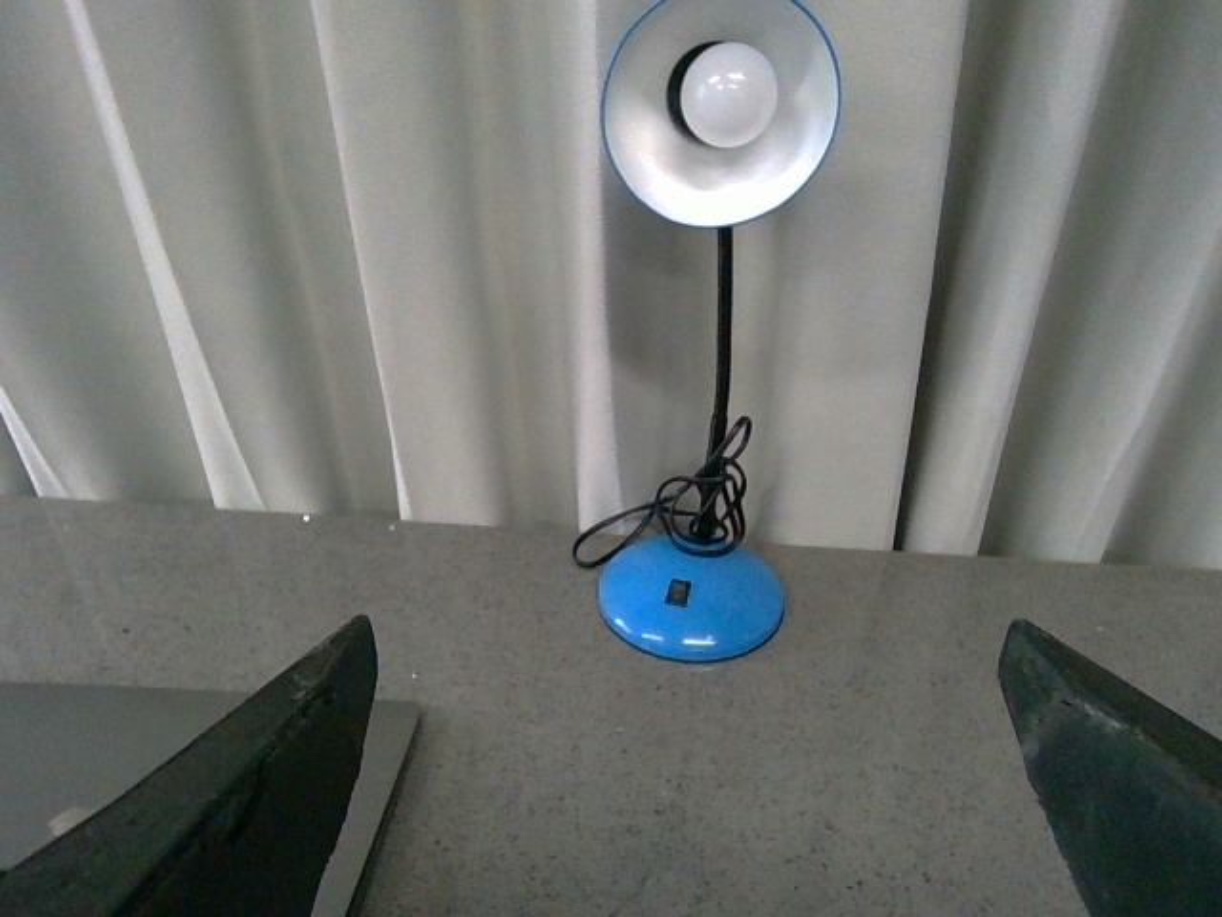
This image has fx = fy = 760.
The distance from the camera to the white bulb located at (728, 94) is 36.9 cm.
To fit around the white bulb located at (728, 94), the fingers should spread 4.6 cm.
